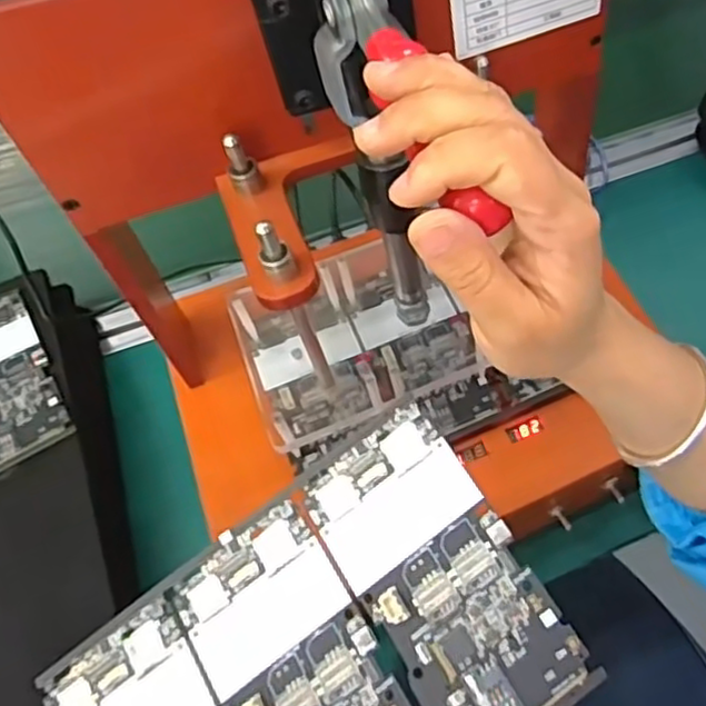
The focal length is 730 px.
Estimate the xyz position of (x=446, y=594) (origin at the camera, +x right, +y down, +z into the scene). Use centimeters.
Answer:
(4.2, 9.8, 31.2)

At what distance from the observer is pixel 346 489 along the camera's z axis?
0.340 metres

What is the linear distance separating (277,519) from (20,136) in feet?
0.654

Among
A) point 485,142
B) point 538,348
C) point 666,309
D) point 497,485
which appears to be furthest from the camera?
point 666,309

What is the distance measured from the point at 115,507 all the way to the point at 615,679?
41.0cm

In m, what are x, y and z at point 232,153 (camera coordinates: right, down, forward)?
(-0.054, -0.097, 0.361)

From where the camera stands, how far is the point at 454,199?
22.5 centimetres

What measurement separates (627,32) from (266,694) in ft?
2.700

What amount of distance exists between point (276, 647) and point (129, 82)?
256 mm

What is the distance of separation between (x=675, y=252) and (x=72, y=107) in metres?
0.492

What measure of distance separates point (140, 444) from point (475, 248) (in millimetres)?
437

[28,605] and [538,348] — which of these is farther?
[28,605]

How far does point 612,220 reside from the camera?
2.112 ft

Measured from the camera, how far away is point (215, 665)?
344 mm

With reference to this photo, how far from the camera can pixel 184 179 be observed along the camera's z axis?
0.380 m

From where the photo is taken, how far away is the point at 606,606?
61.1cm

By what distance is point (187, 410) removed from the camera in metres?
0.525

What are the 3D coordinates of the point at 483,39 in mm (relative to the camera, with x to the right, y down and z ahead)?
(70, -166, 365)

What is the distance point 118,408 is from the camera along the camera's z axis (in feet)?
2.066

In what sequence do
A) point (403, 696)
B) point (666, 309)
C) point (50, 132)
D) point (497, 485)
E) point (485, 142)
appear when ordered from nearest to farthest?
1. point (485, 142)
2. point (403, 696)
3. point (50, 132)
4. point (497, 485)
5. point (666, 309)

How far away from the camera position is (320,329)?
0.517 metres

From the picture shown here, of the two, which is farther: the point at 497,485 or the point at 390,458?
the point at 497,485
